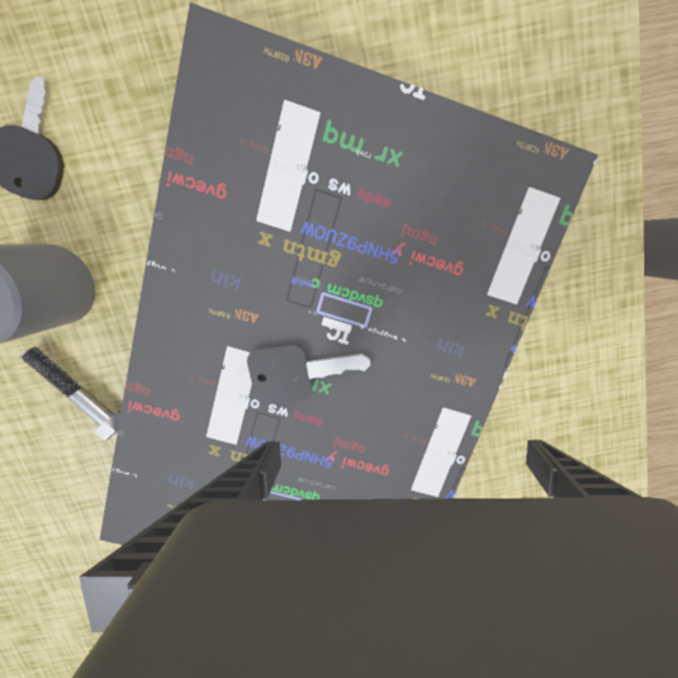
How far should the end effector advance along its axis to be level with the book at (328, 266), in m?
Around 0.041 m to go.
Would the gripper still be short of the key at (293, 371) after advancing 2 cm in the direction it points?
yes
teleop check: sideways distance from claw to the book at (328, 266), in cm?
Maybe 2.9 cm left.
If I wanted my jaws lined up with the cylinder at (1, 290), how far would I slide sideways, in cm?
14.0 cm left.
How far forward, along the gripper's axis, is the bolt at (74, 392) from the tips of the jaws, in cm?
About 4.6 cm.
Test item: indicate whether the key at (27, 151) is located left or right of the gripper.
left
